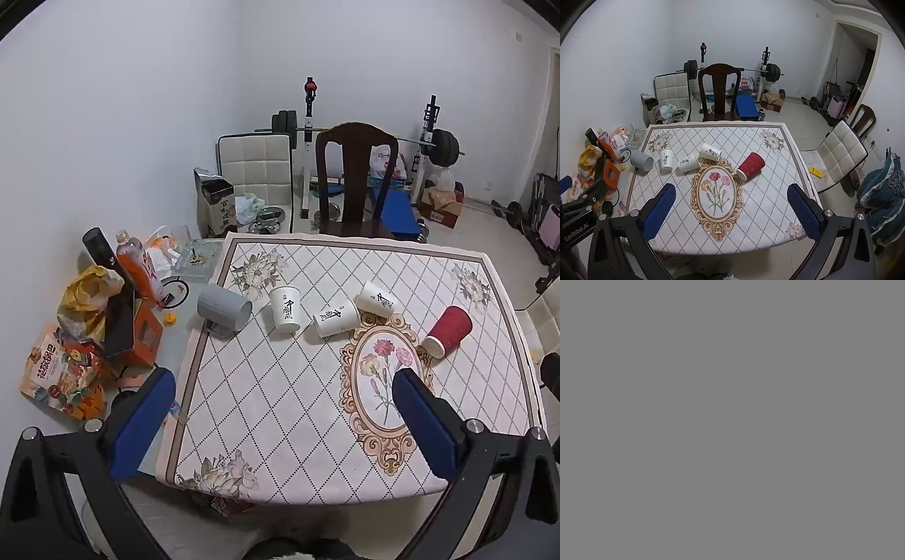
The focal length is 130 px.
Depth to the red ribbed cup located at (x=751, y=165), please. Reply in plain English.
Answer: The depth is 55 centimeters.
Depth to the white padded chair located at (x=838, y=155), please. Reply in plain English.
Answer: The depth is 87 centimeters.
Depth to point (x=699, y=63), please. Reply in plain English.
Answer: The depth is 189 centimeters.
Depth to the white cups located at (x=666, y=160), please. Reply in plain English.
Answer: The depth is 54 centimeters.
